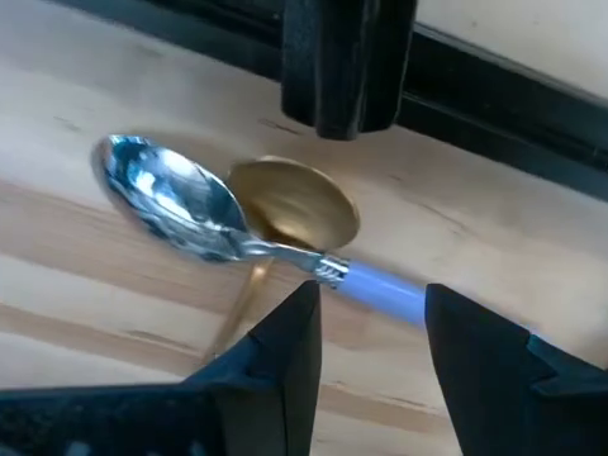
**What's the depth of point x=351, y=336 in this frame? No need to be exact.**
16 cm

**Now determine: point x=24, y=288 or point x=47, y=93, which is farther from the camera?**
point x=24, y=288

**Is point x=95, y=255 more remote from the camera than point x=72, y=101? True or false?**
true

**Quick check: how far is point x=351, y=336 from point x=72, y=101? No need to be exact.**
12 cm

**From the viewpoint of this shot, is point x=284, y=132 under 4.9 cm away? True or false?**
false

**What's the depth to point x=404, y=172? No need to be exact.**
12 cm

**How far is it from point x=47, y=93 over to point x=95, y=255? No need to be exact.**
6 cm

